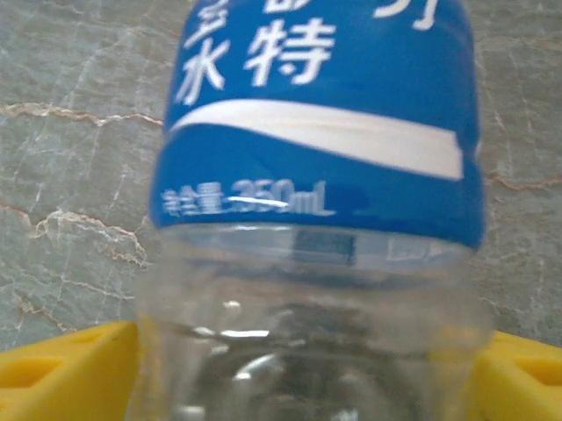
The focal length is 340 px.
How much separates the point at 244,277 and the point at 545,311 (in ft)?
0.274

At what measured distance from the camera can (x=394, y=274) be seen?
0.310 feet

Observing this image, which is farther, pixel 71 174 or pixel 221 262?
pixel 71 174

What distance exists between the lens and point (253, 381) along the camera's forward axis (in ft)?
0.285

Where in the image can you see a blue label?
(320, 132)

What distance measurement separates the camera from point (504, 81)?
0.359 feet

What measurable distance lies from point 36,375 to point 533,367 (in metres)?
0.104

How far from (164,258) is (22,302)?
0.164 ft

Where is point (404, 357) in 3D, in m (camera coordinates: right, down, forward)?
(0.031, 0.039, 0.088)

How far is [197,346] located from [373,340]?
0.151ft

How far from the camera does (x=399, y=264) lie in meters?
0.095

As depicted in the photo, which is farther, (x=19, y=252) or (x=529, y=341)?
(x=19, y=252)

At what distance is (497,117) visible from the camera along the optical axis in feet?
0.352

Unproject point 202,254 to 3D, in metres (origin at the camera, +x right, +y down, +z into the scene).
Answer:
(-0.024, 0.014, 0.102)

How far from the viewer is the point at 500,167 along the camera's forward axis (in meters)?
0.104

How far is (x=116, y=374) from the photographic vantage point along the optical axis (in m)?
0.082

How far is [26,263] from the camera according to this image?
11.4 centimetres

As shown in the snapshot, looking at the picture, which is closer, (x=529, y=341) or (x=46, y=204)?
(x=529, y=341)
